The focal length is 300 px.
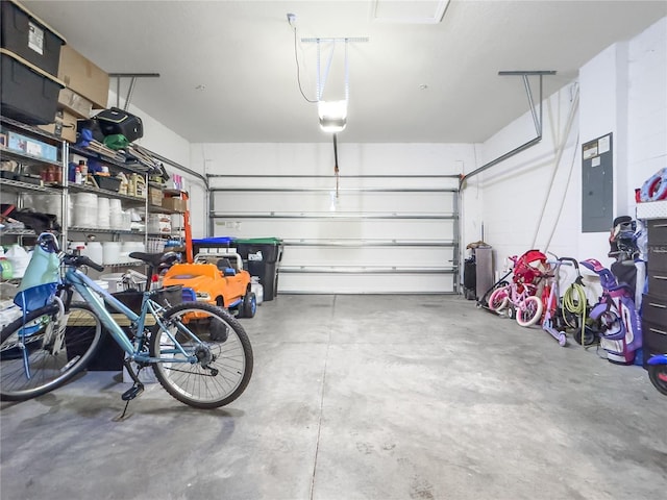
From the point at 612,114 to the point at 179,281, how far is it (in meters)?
4.38

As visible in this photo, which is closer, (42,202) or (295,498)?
(295,498)

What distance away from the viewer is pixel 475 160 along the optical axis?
227 inches

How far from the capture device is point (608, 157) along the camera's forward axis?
2.88 metres

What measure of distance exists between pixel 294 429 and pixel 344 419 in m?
0.27

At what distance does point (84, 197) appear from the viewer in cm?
294

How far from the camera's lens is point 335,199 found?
18.8 ft

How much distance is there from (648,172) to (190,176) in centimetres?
625

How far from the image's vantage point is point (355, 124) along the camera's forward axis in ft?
15.9

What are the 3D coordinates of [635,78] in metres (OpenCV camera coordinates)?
(2.75, -1.56, 2.72)

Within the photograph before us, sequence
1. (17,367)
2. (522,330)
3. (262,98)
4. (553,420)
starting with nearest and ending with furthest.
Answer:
(553,420) → (17,367) → (522,330) → (262,98)

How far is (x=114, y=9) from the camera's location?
239 centimetres

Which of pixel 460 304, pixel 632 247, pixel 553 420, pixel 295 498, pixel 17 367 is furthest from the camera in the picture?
pixel 460 304

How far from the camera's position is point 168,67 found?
3.22 meters

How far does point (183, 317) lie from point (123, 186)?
8.30ft

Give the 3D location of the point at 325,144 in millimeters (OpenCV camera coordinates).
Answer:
(-152, -2053, 5793)

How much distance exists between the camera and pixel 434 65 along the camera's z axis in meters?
3.17

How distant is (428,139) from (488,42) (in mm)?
2780

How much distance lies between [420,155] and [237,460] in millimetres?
5669

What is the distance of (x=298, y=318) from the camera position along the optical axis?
3828 mm

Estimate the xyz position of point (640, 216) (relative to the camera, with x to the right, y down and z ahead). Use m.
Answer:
(2.30, -0.25, 2.24)

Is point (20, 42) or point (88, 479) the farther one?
point (20, 42)

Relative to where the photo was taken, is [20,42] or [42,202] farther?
[42,202]
